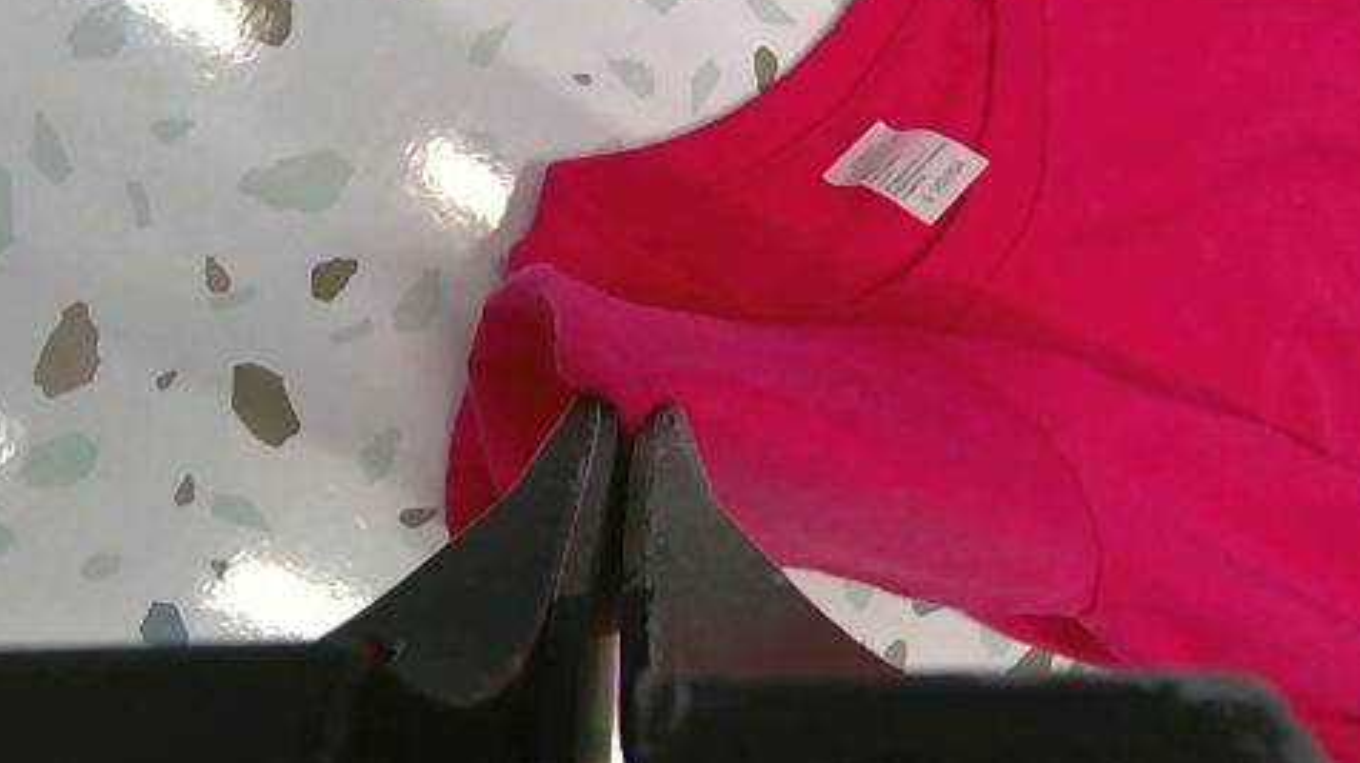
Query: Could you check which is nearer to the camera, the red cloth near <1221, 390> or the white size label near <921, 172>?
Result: white size label
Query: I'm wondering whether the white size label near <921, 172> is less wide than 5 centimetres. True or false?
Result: True.
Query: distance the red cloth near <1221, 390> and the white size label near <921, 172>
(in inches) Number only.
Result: 5.8
